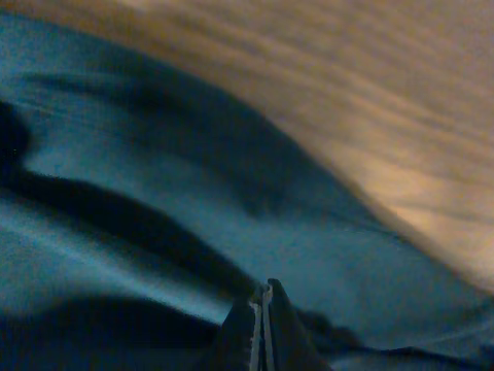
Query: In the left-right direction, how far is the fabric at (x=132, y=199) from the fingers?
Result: 47 millimeters to the left
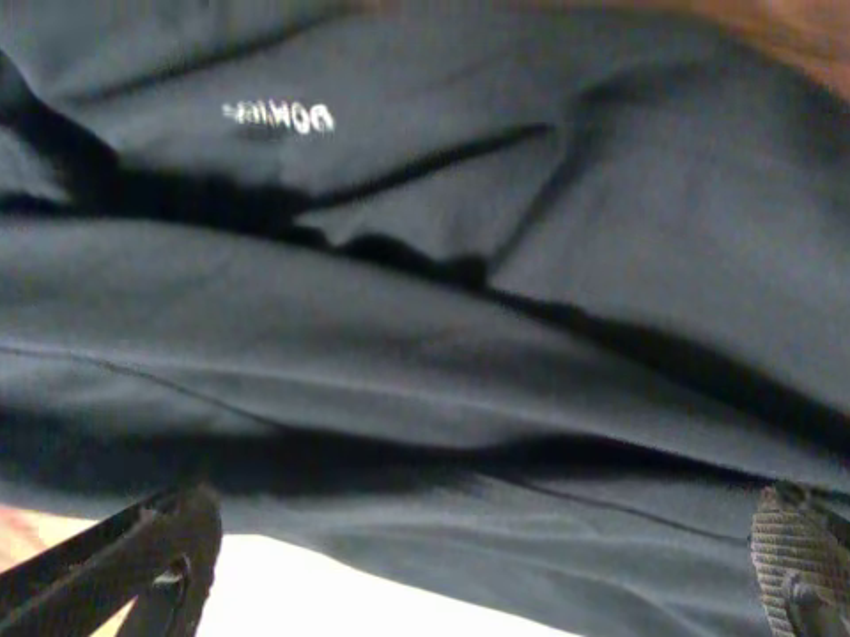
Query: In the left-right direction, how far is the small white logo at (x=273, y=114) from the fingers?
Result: 70 millimeters to the left
